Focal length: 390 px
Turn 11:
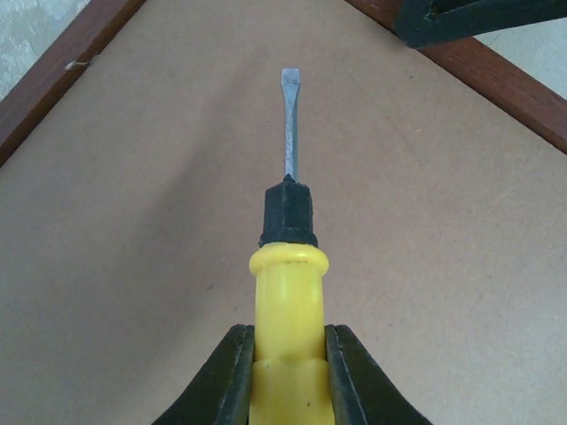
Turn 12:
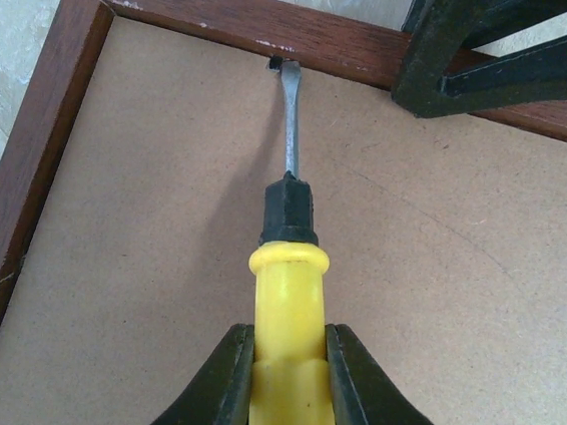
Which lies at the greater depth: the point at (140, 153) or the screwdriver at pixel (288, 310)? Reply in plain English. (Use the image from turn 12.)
Looking at the point at (140, 153) and the screwdriver at pixel (288, 310), the one further back is the point at (140, 153).
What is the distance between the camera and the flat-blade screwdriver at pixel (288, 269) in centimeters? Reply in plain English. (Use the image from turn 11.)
Along the camera's viewing axis, the flat-blade screwdriver at pixel (288, 269) is 8.6 cm out.
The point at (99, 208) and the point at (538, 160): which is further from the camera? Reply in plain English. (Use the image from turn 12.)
Out of the point at (99, 208) and the point at (538, 160), the one further from the camera is the point at (99, 208).
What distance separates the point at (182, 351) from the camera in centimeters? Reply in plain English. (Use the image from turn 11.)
The point at (182, 351) lies at roughly 16.8 cm from the camera.
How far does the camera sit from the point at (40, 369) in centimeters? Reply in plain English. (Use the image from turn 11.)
The distance from the camera to the point at (40, 369) is 17.1 cm.
